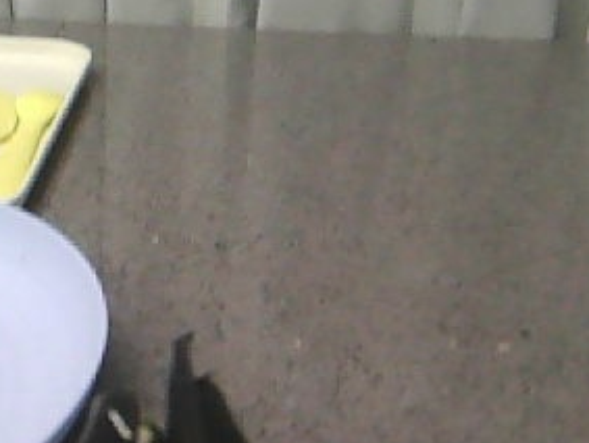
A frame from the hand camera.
Range to pixel (98, 179)? No need to be exact. Spell it out.

Nineteen inches.

please estimate depth for pixel (413, 181)
No need to be exact. Spell it out.

Twenty inches.

please estimate depth for pixel (40, 431)
No need to be exact. Spell it out.

Eleven inches.

